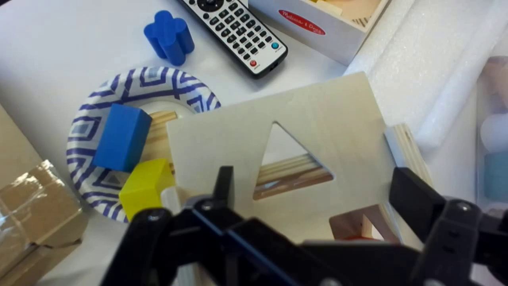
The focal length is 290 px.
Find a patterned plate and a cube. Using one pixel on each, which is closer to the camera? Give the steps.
Patterned plate: at (147, 87), depth ≈ 29.5 cm
Cube: at (122, 141), depth ≈ 26.1 cm
Compare the depths: 26.1 < 29.5
Closer to the camera: cube
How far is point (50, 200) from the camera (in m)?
0.23
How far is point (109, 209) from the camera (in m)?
0.25
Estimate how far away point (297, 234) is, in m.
0.16
